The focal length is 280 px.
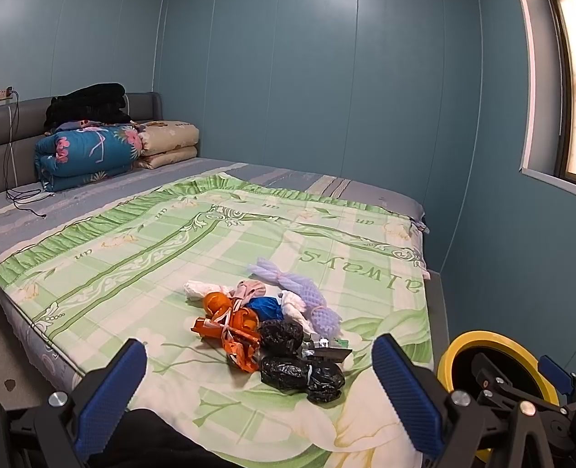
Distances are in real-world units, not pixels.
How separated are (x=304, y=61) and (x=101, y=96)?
1367 millimetres

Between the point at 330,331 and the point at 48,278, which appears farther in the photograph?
the point at 48,278

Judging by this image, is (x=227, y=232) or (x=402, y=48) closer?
(x=227, y=232)

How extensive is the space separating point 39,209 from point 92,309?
941 millimetres

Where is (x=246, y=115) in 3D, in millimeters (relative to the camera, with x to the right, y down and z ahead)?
(-302, -922, 2026)

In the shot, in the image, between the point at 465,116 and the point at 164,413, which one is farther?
the point at 465,116

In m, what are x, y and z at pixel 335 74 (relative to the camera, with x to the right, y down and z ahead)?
(0.348, -1.092, 1.685)

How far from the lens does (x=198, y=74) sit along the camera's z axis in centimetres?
204.5

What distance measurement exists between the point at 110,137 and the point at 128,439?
162.9 cm

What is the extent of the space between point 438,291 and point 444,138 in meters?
0.976

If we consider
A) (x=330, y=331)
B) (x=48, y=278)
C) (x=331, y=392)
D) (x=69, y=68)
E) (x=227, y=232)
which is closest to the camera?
(x=331, y=392)

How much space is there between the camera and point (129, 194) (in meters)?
1.165

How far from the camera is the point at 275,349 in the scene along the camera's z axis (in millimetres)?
394

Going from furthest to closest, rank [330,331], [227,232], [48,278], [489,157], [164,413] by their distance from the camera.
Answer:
[489,157]
[227,232]
[48,278]
[330,331]
[164,413]

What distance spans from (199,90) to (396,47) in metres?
1.594

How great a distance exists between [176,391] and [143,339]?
0.415 ft

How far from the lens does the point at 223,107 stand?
207.6 cm

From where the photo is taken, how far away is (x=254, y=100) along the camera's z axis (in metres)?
1.961

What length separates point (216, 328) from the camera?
1.328 ft

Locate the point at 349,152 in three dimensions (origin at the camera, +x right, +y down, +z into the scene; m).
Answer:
(0.427, -0.559, 1.835)

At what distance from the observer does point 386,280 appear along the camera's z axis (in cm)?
67.5

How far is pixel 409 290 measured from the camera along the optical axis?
25.66 inches

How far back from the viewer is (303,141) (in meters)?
1.936
